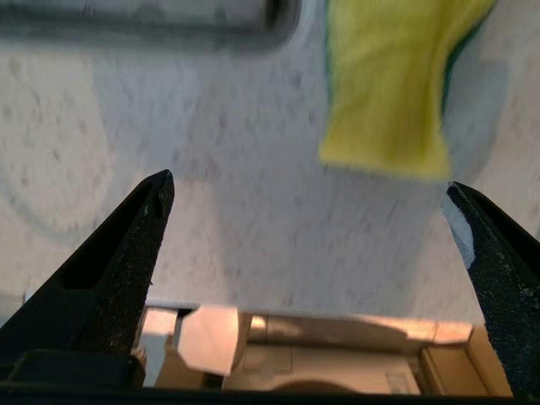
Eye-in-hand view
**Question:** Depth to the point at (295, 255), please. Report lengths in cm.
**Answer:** 15.0 cm.

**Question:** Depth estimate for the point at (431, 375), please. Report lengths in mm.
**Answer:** 1243 mm.

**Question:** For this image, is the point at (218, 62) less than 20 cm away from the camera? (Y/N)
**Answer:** Y.

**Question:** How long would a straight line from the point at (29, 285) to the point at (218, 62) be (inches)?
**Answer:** 5.0 in.

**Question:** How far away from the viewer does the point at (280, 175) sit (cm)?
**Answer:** 13.7 cm.

